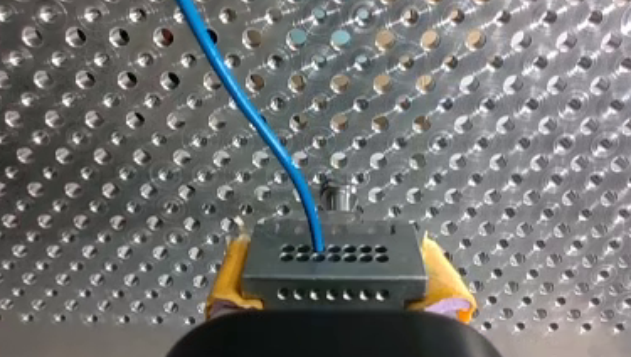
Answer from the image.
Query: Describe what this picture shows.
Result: A grey block with rows of holes and orange-yellow pieces on either side sits in front of a shiny perforated metal surface, with a blue cable or tube running up from the block.
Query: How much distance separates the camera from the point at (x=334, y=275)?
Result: roughly 0.11 m
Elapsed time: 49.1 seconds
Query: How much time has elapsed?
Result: 49.1 seconds
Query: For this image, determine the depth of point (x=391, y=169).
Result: roughly 0.26 m
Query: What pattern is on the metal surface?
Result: Rows of round holes
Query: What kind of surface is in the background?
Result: It is a shiny, silvery metal surface covered in holes.
